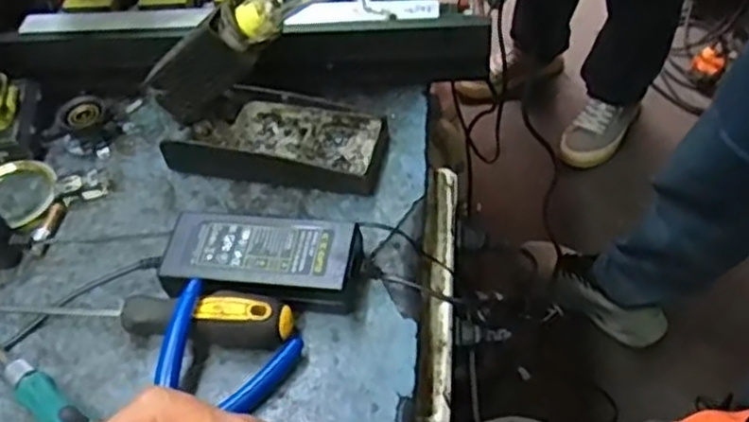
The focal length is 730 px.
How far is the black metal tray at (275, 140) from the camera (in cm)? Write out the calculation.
Endpoints: (163, 140), (382, 168)
Physical size ≈ 17.0 cm
Size in the image = √((382 − 163)² + (168 − 140)²) = 221 px
Distance = focal length × physical size ÷ size in the image = 730 × 17.0 ÷ 221 = 56.2 cm
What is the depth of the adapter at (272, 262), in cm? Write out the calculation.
Endpoints: (165, 248), (361, 268)
Physical size ≈ 13.2 cm
Size in the image = √((361 − 165)² + (268 − 248)²) = 197 px
Distance = focal length × physical size ÷ size in the image = 730 × 13.2 ÷ 197 = 48.9 cm
